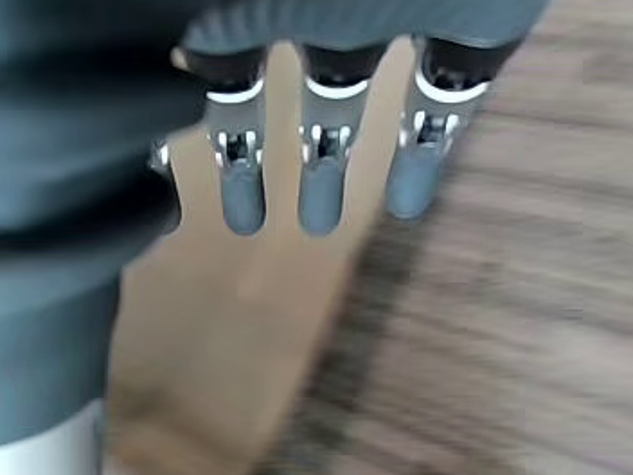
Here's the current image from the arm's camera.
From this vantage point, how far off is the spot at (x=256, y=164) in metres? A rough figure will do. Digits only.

0.17

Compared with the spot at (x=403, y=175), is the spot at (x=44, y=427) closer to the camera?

yes

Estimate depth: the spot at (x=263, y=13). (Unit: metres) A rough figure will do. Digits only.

0.08

